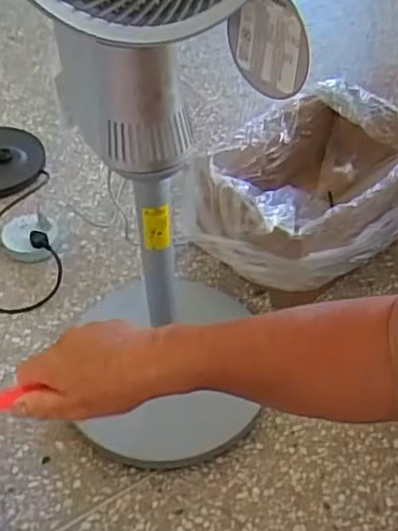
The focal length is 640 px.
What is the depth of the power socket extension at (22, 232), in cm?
119.6
